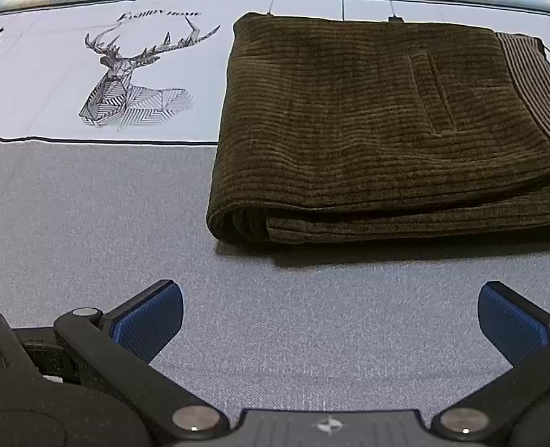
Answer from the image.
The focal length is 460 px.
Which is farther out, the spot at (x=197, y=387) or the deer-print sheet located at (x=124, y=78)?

The deer-print sheet located at (x=124, y=78).

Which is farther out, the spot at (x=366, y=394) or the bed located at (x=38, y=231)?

The bed located at (x=38, y=231).

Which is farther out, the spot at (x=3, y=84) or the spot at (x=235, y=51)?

The spot at (x=3, y=84).

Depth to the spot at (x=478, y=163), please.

Roughly 289 mm.

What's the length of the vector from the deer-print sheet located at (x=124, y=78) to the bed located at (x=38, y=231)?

Roughly 210 mm.

